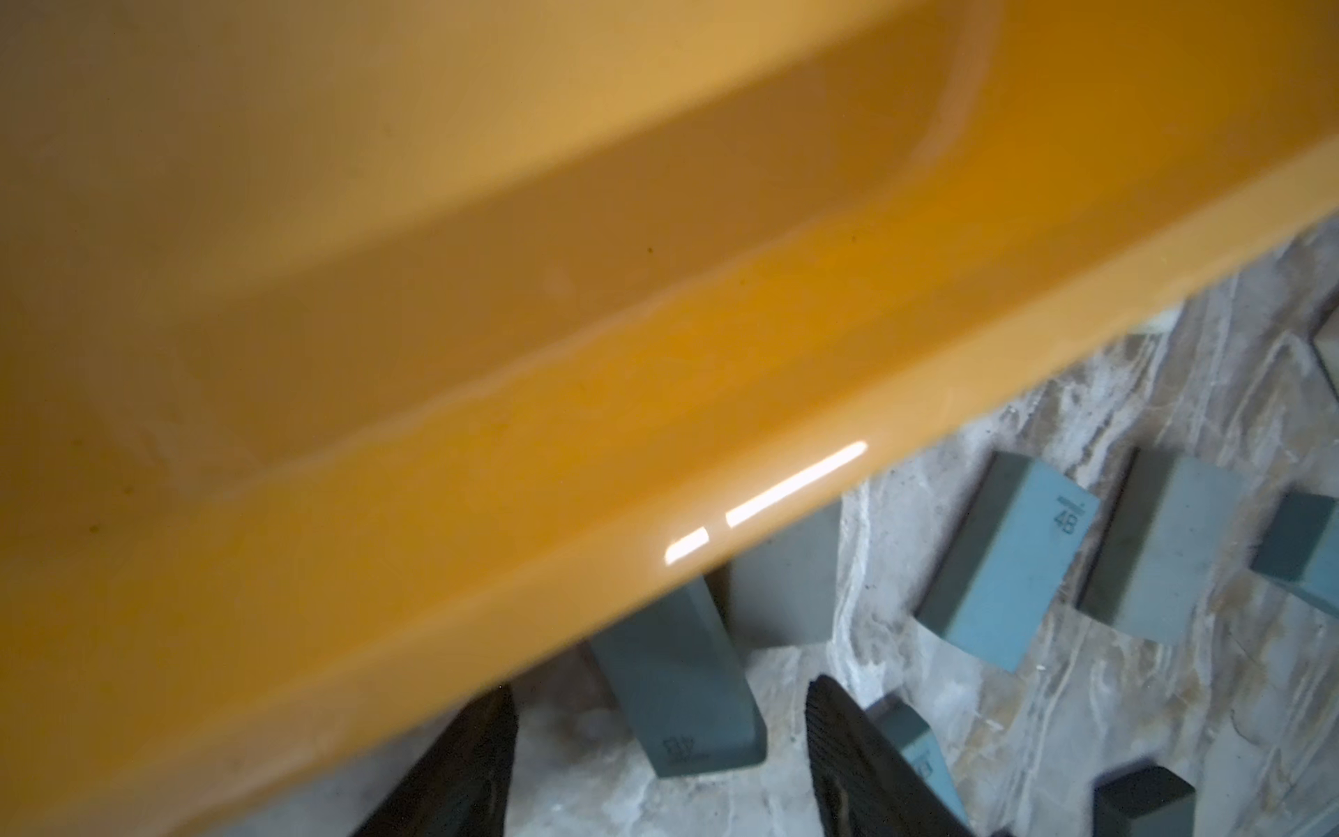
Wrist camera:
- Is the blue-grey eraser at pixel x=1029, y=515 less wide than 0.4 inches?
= No
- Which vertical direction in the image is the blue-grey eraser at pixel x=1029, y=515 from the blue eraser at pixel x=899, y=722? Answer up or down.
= up
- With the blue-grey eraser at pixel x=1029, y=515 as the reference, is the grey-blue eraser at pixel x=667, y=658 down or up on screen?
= down
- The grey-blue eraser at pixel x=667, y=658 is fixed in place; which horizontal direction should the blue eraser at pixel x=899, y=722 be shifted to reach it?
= left
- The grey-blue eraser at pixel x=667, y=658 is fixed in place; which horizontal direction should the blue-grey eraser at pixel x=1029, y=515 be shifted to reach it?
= left
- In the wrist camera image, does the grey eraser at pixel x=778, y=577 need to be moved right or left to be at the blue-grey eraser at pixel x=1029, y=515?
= right
